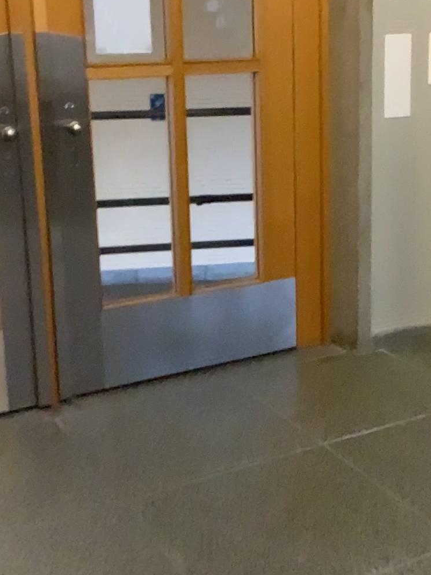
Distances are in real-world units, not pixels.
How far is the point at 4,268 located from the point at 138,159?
0.63m

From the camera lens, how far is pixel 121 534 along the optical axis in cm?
259

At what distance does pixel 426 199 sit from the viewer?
12.6 feet

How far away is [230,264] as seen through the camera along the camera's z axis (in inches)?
149

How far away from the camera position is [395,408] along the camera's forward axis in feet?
10.9

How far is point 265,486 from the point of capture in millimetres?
2811

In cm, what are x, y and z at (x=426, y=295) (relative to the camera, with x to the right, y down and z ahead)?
(90, 3, 396)

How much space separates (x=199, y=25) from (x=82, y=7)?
509mm

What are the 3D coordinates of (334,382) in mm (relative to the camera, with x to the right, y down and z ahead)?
(462, 365, 3612)

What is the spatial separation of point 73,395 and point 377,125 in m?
1.59

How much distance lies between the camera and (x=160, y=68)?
3.39 m

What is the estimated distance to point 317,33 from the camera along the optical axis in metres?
3.57

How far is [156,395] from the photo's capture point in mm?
3541

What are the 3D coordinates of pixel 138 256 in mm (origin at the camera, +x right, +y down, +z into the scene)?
(-292, -122, 3586)

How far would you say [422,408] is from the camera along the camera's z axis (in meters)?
3.33
